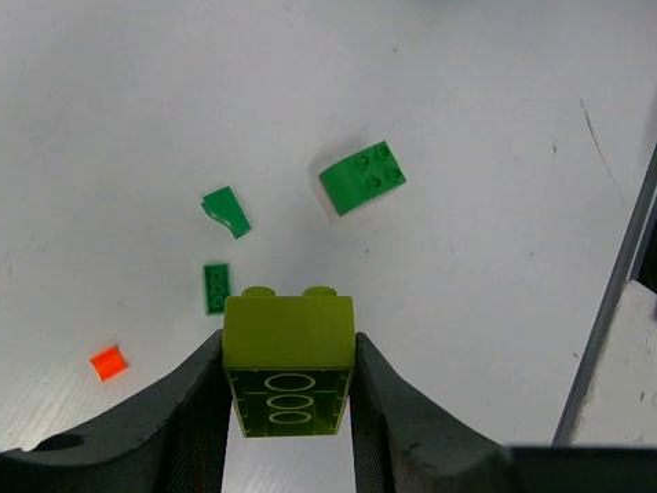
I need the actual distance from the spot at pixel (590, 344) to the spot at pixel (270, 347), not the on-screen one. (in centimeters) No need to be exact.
38 cm
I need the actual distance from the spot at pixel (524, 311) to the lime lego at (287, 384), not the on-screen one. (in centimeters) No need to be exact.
32 cm
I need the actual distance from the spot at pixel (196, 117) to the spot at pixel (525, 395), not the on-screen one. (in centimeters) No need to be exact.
31 cm
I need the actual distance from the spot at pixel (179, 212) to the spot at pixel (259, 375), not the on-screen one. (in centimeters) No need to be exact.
24 cm
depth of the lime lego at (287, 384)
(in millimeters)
135 mm
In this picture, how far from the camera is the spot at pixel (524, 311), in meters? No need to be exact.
0.42 m
